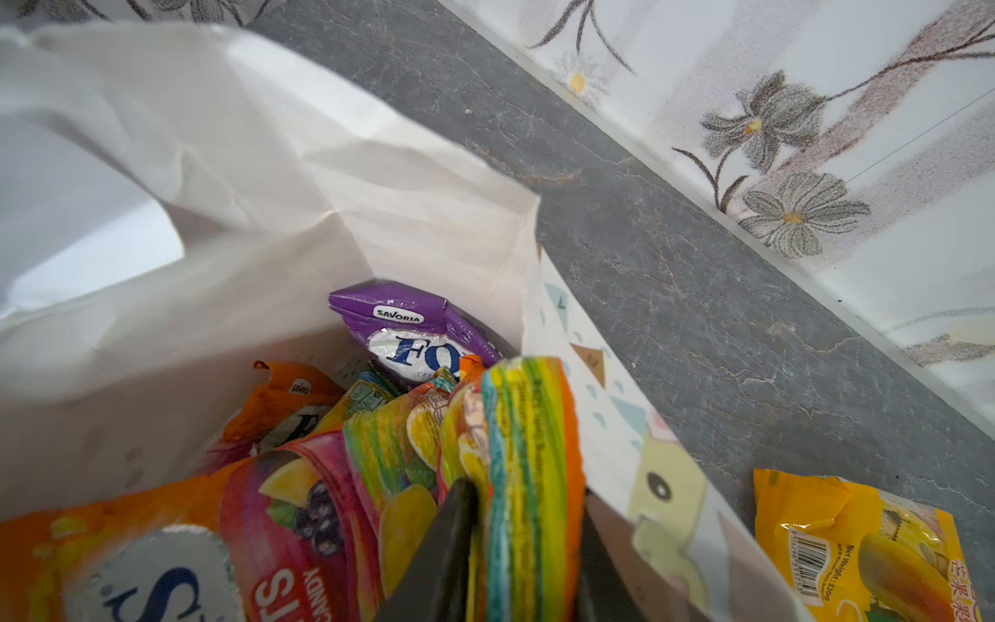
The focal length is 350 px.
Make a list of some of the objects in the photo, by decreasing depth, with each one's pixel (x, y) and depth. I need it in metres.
- yellow mango candy package: [850, 552], 0.248 m
- orange snack wrapper: [296, 397], 0.180 m
- purple candy package: [413, 333], 0.178 m

